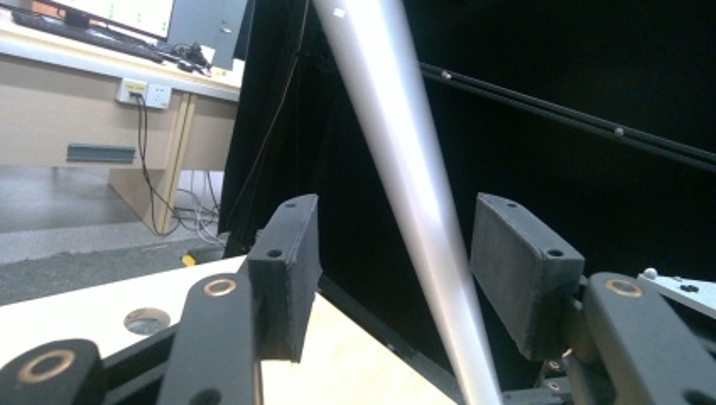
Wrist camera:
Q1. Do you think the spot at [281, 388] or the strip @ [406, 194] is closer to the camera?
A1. The strip @ [406, 194].

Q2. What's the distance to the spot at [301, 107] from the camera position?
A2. 151.9 centimetres.

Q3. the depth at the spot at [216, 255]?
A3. 166.8 centimetres.

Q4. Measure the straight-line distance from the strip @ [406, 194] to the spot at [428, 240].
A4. 1.5 centimetres.

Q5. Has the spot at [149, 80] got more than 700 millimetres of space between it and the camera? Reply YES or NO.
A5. YES.

